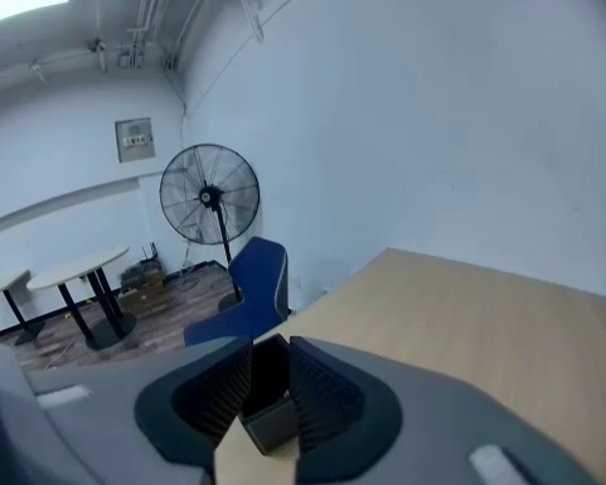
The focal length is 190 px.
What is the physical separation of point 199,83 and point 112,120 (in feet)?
3.821

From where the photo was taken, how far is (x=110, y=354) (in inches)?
36.47

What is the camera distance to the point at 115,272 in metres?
1.709

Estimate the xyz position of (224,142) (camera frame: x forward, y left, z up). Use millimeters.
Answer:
(1482, 663, 887)

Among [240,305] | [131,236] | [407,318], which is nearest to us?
[407,318]

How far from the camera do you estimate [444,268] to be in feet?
1.851

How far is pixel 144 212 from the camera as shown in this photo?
1.892 m

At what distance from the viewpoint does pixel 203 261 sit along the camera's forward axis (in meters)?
2.511

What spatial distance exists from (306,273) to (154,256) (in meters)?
2.010

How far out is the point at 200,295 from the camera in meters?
1.821

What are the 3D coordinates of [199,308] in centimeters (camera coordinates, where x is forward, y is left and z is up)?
(161.4, 98.3, -64.0)

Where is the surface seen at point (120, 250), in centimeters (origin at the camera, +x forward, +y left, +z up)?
(114.0, 147.8, -5.7)

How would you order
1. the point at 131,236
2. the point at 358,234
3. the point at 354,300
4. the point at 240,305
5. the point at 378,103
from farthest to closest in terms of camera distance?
the point at 131,236 → the point at 240,305 → the point at 358,234 → the point at 378,103 → the point at 354,300

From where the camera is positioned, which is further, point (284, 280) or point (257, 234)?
point (257, 234)

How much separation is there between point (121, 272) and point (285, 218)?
7.167ft

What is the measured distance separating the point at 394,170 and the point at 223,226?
1.257 m

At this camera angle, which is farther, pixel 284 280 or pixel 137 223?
pixel 137 223

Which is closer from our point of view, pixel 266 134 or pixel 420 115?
pixel 420 115

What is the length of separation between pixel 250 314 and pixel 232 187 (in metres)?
0.919

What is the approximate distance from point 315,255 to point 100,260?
5.021 feet

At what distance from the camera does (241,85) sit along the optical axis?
1122 millimetres

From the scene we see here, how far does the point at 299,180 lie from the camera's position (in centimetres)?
105.6

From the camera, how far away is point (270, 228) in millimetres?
1380
